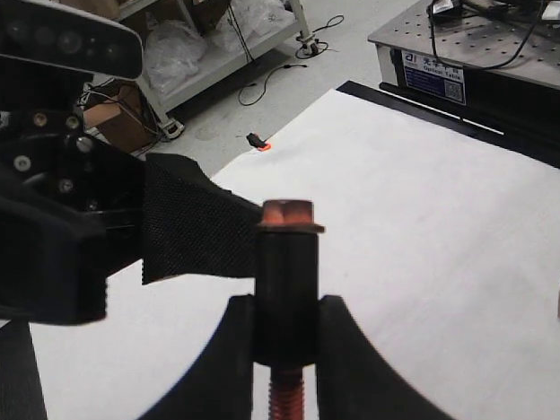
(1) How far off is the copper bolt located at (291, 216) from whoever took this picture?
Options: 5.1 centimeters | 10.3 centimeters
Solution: 10.3 centimeters
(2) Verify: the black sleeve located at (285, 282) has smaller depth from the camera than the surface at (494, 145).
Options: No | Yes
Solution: Yes
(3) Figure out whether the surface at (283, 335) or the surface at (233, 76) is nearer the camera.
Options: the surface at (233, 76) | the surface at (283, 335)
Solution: the surface at (283, 335)
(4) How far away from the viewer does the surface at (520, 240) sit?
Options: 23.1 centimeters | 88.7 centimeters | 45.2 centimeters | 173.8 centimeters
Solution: 45.2 centimeters
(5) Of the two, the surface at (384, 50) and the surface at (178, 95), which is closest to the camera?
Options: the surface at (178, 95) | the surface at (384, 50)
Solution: the surface at (384, 50)
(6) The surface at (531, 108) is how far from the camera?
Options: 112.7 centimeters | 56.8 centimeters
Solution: 56.8 centimeters
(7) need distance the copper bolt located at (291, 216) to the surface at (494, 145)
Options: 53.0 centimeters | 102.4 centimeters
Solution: 53.0 centimeters
